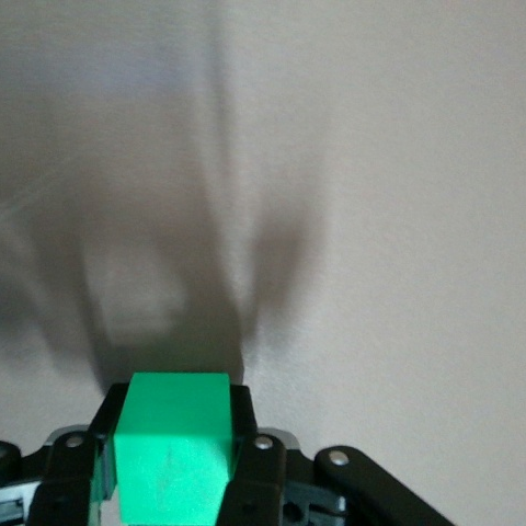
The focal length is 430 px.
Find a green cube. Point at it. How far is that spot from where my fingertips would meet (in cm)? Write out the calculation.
Where the fingertips would meet: pixel (180, 428), depth ≈ 16.4 cm
Green cube: pixel (173, 438), depth ≈ 12.0 cm
Ahead = object depth - fingertip depth = 12.0 - 16.4 = -4.4 cm
Right of the fingertips ≈ 0.1 cm
Down from the fingertips ≈ -1.4 cm
Distance = √(ahead² + right² + down²) = √((-4.4)² + 0.1² + (-1.4)²) = 4.6 cm
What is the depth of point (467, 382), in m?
0.171
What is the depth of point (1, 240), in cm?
13.8
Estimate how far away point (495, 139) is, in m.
0.133
